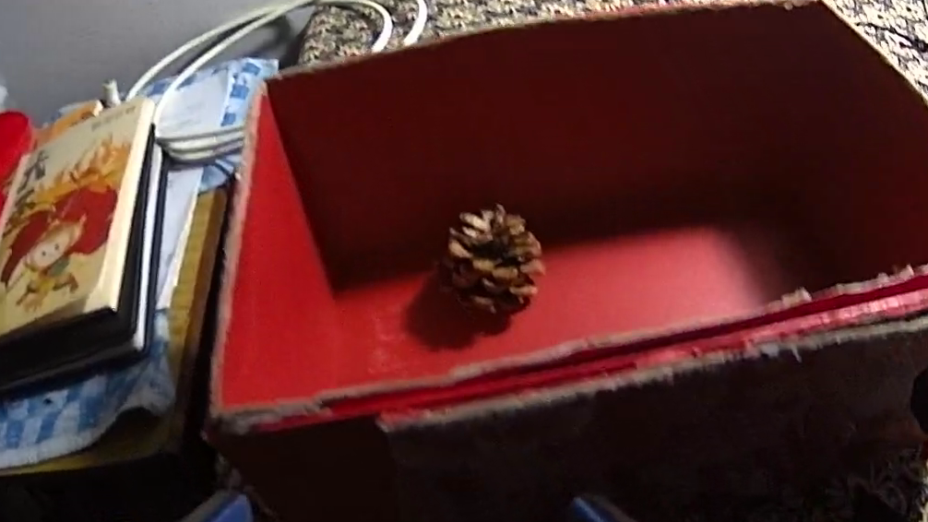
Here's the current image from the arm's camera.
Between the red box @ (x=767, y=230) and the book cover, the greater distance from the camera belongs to the book cover.
